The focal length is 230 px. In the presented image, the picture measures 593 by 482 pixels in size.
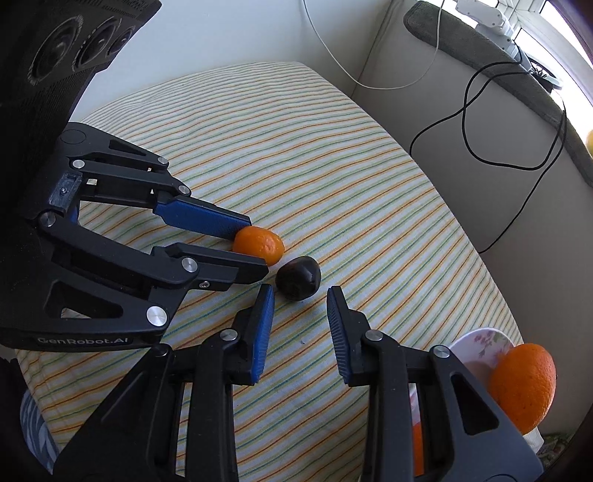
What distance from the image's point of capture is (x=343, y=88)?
0.406 meters

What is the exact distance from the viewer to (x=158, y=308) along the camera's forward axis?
61mm

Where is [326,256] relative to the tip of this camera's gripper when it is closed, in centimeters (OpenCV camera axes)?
(1.7, -2.3, 1.7)

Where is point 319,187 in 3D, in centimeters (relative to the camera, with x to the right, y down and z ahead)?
(1.6, -3.6, 17.0)

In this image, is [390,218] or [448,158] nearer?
[390,218]

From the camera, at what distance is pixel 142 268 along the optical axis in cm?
6.6

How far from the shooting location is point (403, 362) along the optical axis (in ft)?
0.201

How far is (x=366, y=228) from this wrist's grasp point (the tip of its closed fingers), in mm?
71

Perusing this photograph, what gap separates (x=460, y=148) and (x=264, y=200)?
13.72 inches

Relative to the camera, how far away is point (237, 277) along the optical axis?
4.37 inches

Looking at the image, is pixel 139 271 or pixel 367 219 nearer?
pixel 139 271

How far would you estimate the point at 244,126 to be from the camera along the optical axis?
7.38 inches

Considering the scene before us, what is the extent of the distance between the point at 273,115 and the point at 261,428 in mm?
250

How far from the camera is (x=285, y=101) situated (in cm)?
21.7

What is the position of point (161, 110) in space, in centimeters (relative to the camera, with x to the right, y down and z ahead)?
(-14.4, -13.1, 18.2)

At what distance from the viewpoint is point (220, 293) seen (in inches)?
4.86

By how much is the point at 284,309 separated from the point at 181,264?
6.8 centimetres

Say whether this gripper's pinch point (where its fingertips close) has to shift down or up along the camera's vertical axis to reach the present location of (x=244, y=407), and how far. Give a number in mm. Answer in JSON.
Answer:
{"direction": "down", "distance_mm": 57}

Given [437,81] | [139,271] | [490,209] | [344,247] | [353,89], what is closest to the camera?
[139,271]

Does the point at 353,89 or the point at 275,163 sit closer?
the point at 275,163

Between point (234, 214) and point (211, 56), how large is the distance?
0.261m

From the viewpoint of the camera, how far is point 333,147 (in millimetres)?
194

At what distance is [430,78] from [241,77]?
307 millimetres

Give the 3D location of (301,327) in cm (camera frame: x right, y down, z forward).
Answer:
(0.2, 5.3, 12.4)

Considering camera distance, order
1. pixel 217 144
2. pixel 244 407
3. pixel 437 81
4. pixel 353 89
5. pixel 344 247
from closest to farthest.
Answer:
1. pixel 244 407
2. pixel 344 247
3. pixel 217 144
4. pixel 437 81
5. pixel 353 89

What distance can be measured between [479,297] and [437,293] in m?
0.062

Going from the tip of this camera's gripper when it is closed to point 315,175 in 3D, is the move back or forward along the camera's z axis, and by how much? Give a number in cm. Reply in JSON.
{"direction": "forward", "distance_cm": 4.6}
